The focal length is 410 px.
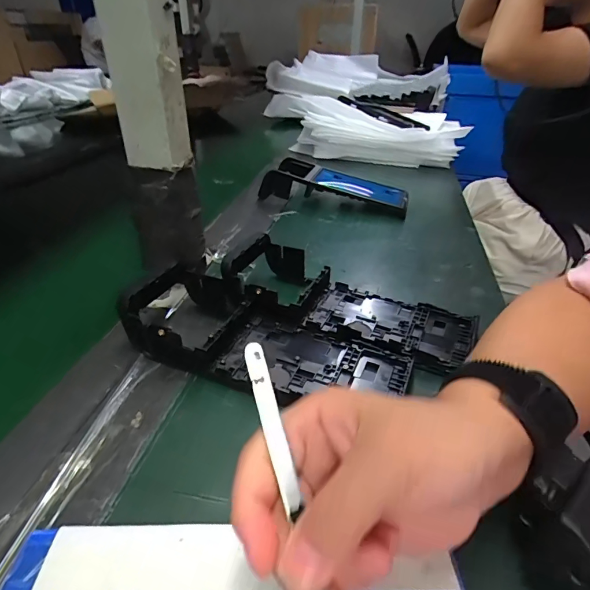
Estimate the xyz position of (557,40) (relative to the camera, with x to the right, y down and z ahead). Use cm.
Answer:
(42.4, -41.1, 66.2)

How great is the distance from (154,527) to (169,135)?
10.74 inches

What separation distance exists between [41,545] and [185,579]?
73 millimetres

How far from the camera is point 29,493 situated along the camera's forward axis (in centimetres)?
22.6

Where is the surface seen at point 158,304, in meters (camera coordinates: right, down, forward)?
(-0.125, 0.009, 0.376)

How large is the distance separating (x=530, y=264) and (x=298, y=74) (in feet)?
2.730

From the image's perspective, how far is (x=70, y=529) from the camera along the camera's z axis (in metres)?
0.204

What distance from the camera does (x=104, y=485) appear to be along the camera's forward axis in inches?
9.11

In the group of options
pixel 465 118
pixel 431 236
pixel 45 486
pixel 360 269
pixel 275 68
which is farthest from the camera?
pixel 465 118

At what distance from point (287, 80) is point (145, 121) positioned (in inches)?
39.47

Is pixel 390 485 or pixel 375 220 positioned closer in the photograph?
pixel 390 485

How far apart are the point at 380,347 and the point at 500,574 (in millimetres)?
155

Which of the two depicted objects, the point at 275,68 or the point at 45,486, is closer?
the point at 45,486

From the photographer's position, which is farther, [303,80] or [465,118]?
[465,118]

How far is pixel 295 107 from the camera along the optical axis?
0.851 m

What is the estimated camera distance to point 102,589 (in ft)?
0.599

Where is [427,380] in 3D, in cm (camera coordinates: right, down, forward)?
(10.1, 6.5, 31.4)

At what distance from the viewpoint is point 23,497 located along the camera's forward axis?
225 mm

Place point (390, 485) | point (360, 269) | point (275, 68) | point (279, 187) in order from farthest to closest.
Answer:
point (275, 68), point (279, 187), point (360, 269), point (390, 485)

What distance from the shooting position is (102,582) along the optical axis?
18.5cm

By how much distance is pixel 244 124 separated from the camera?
3.976 feet

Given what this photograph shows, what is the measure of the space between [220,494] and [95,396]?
0.393 ft

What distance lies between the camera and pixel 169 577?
187 millimetres
